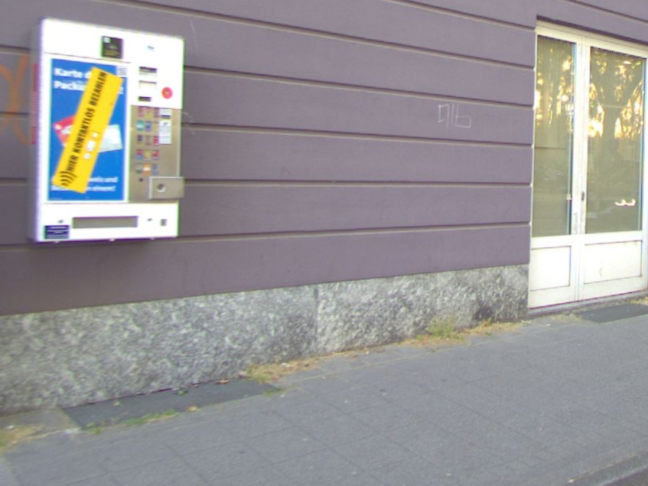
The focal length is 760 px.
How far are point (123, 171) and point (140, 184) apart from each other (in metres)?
0.10

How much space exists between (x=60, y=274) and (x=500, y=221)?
3.24 m

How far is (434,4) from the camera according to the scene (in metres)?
5.36

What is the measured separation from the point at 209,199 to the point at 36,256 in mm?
934

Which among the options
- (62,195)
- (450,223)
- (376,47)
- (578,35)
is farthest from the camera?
(578,35)

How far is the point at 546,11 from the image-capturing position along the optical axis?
6035mm

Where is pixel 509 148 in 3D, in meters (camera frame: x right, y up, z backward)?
(1.49, 0.73, -5.93)

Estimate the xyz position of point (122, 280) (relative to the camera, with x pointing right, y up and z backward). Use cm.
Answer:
(-105, -18, -440)

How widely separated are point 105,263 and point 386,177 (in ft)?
6.28

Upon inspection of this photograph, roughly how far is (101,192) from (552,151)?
396cm

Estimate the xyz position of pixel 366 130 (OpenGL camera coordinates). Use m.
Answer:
(0.30, 0.74, -5.20)

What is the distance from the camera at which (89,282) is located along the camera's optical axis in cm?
430

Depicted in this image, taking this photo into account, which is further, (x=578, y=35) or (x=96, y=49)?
(x=578, y=35)

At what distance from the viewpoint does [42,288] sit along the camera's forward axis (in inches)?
165

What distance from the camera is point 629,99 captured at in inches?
276

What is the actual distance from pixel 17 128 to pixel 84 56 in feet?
1.58

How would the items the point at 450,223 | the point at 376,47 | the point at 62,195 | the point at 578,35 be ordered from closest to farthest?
1. the point at 62,195
2. the point at 376,47
3. the point at 450,223
4. the point at 578,35

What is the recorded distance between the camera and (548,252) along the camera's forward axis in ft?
21.3

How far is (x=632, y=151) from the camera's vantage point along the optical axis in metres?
7.09

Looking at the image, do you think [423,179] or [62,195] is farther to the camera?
[423,179]

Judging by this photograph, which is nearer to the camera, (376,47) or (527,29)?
(376,47)

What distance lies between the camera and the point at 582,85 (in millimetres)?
6507

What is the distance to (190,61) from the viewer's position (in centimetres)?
448
